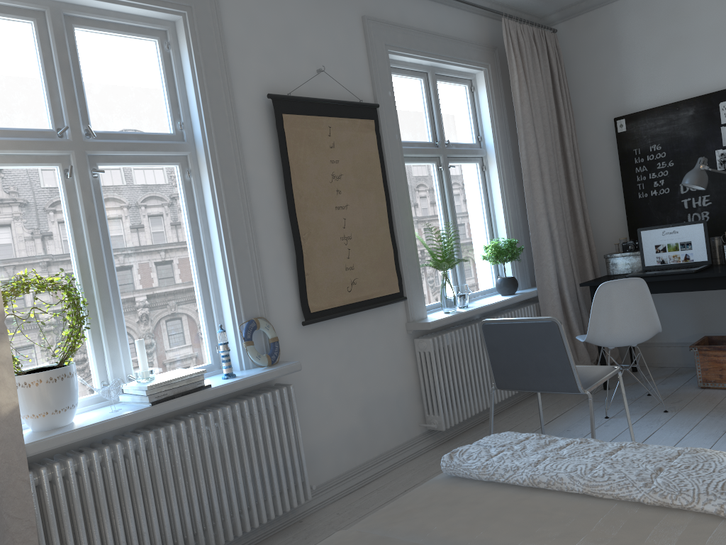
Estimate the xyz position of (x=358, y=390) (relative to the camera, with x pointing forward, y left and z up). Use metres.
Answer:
(3.37, 0.02, -0.57)

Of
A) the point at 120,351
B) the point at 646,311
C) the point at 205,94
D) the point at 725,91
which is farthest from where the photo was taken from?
the point at 725,91

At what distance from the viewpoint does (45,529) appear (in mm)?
2155

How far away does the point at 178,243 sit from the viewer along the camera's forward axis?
281cm

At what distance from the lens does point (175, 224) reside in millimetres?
2807

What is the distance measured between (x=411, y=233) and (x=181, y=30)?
1.67m

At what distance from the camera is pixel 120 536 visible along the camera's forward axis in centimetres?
226

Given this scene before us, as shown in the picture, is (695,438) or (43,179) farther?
(695,438)

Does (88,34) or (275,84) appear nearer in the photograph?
(88,34)

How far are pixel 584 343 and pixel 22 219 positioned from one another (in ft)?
12.4

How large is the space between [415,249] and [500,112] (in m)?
1.49

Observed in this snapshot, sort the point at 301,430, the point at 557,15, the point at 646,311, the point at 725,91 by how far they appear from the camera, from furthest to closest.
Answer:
the point at 557,15 > the point at 725,91 > the point at 646,311 > the point at 301,430

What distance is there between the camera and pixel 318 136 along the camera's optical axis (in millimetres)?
3235

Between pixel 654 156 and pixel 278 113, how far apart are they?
2947 millimetres

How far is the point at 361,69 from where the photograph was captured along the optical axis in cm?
357

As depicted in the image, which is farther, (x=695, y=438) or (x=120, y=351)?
(x=695, y=438)

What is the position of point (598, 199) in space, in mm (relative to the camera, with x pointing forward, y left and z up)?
(4950, -1856, 663)

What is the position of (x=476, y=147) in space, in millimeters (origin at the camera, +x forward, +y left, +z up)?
(4533, -821, 986)

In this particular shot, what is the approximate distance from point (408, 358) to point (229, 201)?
4.77ft

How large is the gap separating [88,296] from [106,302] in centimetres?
7

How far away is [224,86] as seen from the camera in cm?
288

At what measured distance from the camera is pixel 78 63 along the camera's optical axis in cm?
253

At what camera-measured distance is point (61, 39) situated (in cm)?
246
